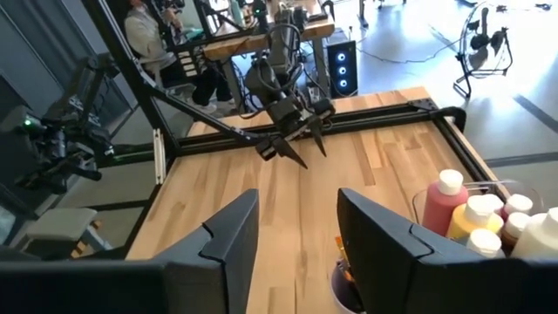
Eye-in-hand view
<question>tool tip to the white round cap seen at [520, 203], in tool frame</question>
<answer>12.8 inches right, then 5.6 inches down, then 9.6 inches forward</answer>
